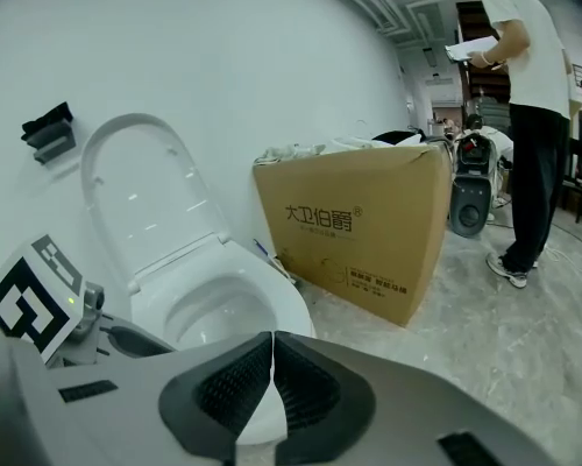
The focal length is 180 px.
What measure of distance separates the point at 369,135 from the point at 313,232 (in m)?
1.586

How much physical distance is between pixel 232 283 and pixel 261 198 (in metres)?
0.579

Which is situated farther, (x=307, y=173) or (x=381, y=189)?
(x=307, y=173)

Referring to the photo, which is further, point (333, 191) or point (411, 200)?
point (333, 191)

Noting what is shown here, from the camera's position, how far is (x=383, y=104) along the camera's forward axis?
1.925 meters

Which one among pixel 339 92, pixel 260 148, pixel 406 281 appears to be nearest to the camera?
pixel 406 281

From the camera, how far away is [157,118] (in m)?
0.417

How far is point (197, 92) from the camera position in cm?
61.7

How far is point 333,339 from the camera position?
2.107 ft

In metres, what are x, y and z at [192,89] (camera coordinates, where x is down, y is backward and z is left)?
(-0.661, -0.599, 0.429)

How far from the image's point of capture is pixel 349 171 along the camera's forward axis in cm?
51.2

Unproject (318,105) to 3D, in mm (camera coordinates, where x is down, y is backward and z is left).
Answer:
(-933, -1132, -212)

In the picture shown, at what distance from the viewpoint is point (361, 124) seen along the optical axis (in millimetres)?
1562

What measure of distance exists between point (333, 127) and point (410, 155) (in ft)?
3.671

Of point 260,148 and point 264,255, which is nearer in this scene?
point 260,148

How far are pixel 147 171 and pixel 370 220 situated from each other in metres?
0.724

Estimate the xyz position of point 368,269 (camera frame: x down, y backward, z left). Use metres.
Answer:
(0.134, -0.620, -0.289)

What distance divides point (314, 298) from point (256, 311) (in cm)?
43.6

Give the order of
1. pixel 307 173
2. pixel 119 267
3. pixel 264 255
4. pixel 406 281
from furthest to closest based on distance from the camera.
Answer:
pixel 264 255, pixel 307 173, pixel 406 281, pixel 119 267

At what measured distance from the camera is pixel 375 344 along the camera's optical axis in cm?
58.5

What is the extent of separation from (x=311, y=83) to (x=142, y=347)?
1555 mm

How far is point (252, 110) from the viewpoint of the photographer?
816mm

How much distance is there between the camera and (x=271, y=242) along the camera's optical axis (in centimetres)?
106.8
